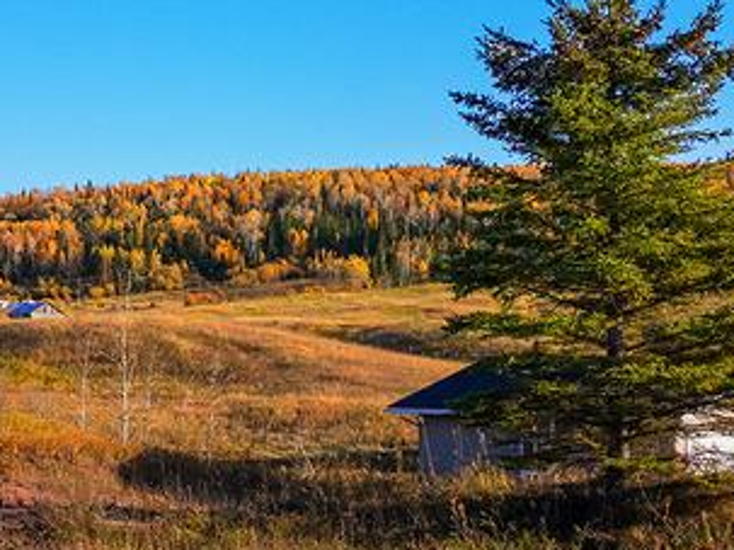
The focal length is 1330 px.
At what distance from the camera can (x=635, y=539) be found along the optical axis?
1694 centimetres

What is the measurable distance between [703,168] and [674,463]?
4089mm

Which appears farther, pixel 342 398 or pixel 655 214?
pixel 342 398

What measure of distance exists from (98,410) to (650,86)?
3717cm

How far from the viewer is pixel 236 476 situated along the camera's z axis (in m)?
29.9

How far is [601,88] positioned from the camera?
1841 centimetres

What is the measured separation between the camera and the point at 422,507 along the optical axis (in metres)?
19.5

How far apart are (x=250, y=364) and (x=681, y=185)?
5932 cm

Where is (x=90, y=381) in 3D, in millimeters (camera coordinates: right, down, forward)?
(-14606, 5671, 69566)

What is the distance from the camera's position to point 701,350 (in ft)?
62.3

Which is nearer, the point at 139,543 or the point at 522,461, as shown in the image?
the point at 139,543

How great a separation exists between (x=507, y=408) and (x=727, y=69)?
18.6 ft

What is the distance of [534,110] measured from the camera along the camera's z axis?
62.3 ft

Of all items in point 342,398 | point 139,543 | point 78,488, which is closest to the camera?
point 139,543

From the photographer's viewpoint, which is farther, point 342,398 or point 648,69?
point 342,398

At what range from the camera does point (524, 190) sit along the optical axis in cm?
1872

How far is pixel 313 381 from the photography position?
71.5m

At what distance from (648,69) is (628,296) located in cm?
315

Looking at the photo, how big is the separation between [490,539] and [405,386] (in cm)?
5476

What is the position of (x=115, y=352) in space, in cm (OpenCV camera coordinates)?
(-1464, 453, 7650)

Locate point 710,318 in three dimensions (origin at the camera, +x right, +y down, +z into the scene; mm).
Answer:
(4712, 590, 18963)

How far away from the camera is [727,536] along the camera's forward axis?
52.9 feet

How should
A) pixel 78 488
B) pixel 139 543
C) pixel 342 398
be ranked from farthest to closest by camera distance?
pixel 342 398
pixel 78 488
pixel 139 543
